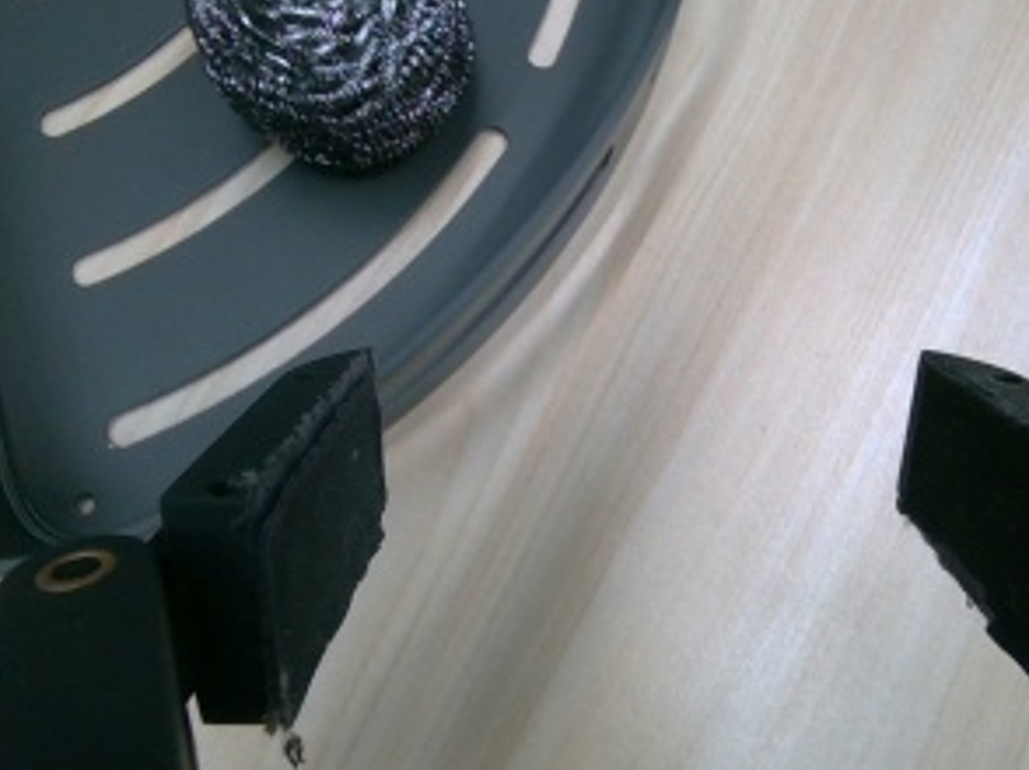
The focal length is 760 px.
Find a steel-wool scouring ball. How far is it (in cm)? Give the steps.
Location: (334, 36)
Edge pixels: (201, 50), (470, 50)
Size in the image = 470 − 201 = 269 px
Real size ≈ 5.7 cm
Depth = focal length × real size ÷ size in the image = 760 × 5.7 ÷ 269 = 16.1 cm
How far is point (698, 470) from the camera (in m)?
0.18
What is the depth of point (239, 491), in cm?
6.7
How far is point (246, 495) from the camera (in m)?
0.07
